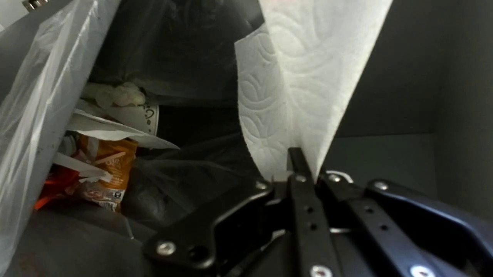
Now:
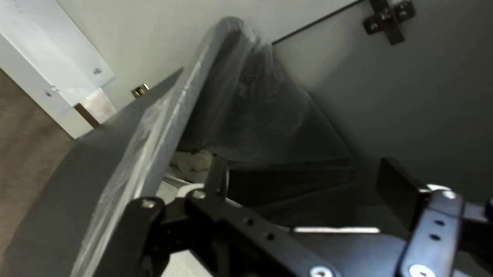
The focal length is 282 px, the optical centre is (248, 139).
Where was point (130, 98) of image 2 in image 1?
[22, 12]
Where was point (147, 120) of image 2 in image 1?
[44, 39]
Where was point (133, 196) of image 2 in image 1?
[30, 139]
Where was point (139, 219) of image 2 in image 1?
on the gripper
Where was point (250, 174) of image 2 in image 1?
[183, 111]
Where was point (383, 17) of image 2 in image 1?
out of view
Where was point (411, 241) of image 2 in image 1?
on the gripper
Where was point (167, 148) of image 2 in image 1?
[75, 76]
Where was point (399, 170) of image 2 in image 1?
on the gripper
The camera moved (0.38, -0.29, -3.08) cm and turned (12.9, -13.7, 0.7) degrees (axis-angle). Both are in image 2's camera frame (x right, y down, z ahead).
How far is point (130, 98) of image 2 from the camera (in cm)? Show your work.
Match in image 1: (22, 12)
Lens distortion: small
Without the rotation = (22, 12) rotated by (-12.9, 13.7, -0.7) degrees = (126, 96)
Shift in x = 126 − 130 = -4 px, too small to triangulate
Depth ≈ 62.2 cm
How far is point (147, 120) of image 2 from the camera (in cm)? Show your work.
Match in image 1: (44, 39)
Lens distortion: small
Without the rotation = (44, 39) rotated by (-12.9, 13.7, -0.7) degrees = (139, 116)
Shift in x = 139 − 147 = -8 px, too small to triangulate
Depth ≈ 27.9 cm
